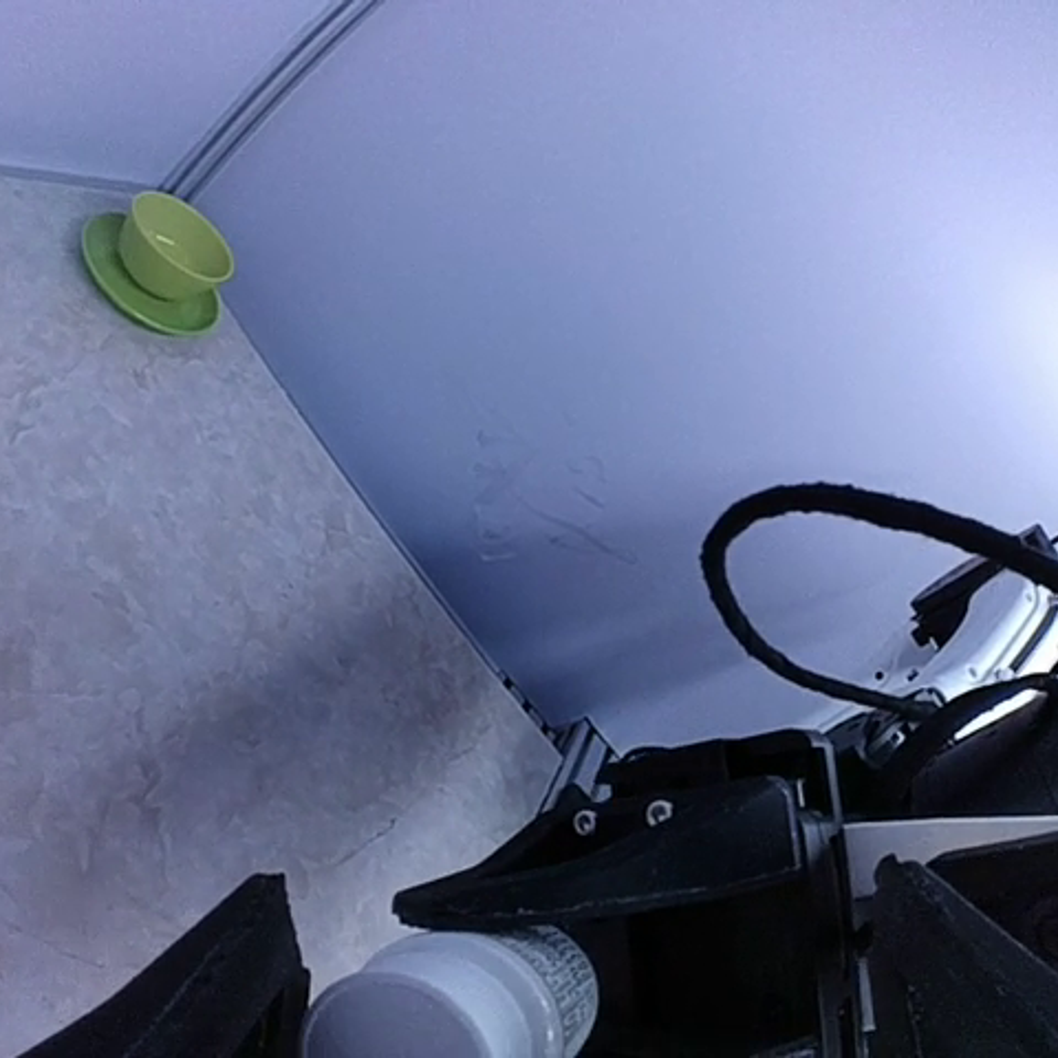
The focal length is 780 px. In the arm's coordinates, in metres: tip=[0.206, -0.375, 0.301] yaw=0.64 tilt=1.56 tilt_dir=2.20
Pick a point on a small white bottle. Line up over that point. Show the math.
Small white bottle: pixel (437, 992)
Where the gripper would land: (503, 952)
Gap right in the image: about -0.012 m
Gap up in the image: about -0.013 m
Image right, in the arm's axes = (cos(yaw), sin(yaw)) = (cos(0.64), sin(0.64)) = (0.802, 0.597)
Image up, in the arm's axes = (-sin(yaw), cos(yaw)) = (-0.597, 0.802)
Move = gap right * image right + gap up * image up = -0.012 * (0.802, 0.597) + (-0.013) * (-0.597, 0.802) = (-0.002, -0.018) m
Target = tip + move = (0.206, -0.375) + (-0.002, -0.018) = (0.204, -0.393) m
Length of the move = sqrt((-0.002)^2 + (-0.018)^2) = 0.018 m
Already lined up (within 0.02 m)? 0.018 < 0.02, so yes
